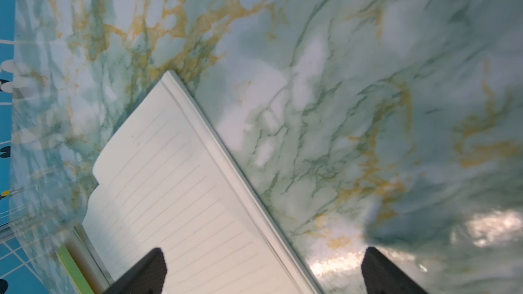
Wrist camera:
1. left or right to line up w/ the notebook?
left
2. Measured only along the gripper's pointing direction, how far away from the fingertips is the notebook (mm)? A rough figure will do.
approx. 64 millimeters
